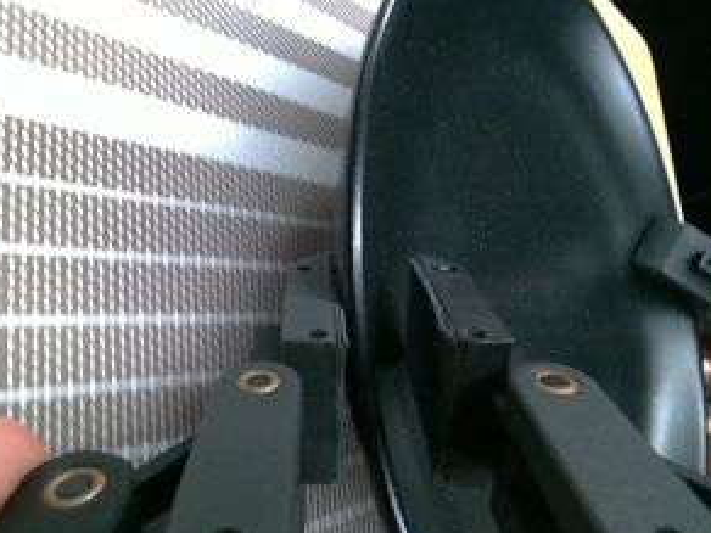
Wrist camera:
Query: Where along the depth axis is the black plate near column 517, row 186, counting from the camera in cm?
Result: 18.4 cm.
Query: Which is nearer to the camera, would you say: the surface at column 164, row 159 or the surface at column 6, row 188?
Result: The surface at column 6, row 188.
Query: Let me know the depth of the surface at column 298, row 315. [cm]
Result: 8.1 cm.
